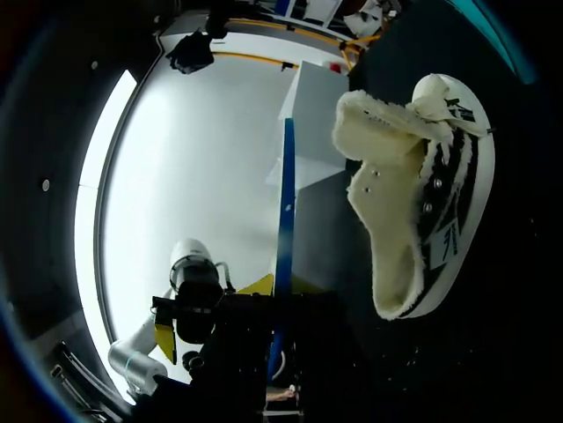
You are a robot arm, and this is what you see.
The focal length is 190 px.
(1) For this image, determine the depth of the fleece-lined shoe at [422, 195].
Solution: roughly 88 millimeters
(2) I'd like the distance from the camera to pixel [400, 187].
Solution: roughly 145 millimeters
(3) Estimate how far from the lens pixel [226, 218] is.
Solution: roughly 1521 millimeters
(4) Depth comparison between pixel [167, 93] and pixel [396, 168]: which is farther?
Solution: pixel [167, 93]
